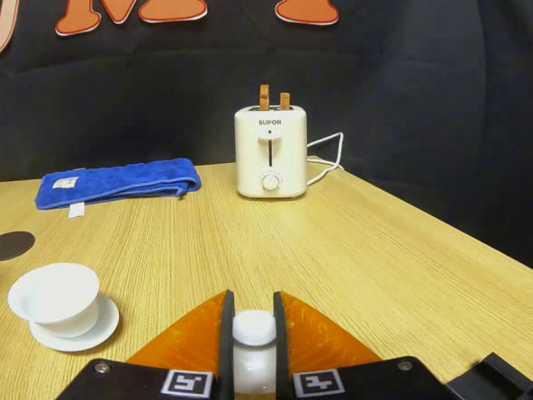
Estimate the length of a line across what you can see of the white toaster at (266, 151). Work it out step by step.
Actual size: about 12.5 cm
Edge pixels: (236, 151), (306, 151)
Apparent size = 306 - 236 = 70 px
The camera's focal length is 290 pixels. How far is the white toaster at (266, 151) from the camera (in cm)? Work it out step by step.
Depth = focal length * actual size / apparent size = 290 * 12.5 / 70 = 51.8 cm
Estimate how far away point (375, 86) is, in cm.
79.3
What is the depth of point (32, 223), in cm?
40.8
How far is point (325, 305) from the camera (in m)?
0.242
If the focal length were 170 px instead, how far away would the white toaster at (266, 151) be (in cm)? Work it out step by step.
Depth = focal length * actual size / apparent size = 170 * 12.5 / 70 = 30.4 cm
